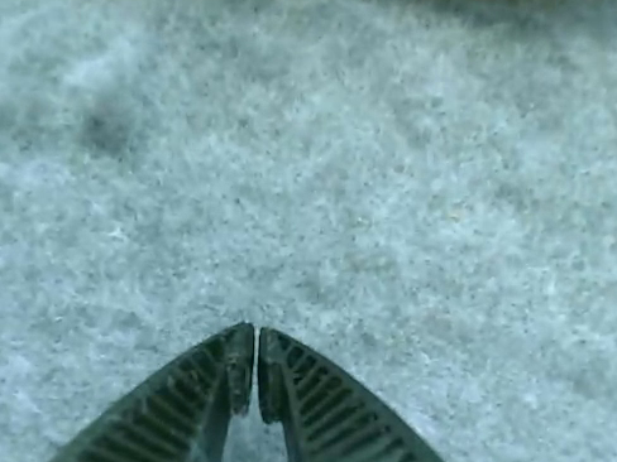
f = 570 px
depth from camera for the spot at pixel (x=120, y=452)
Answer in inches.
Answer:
3.4 inches
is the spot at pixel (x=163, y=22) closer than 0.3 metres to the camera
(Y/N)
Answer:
Y
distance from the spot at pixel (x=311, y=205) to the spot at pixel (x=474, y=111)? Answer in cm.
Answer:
4.8 centimetres
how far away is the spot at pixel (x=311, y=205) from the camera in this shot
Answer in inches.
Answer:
5.5 inches
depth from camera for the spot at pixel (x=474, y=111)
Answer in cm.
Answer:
14.6 centimetres
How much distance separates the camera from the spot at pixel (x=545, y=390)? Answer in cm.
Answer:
13.8 centimetres
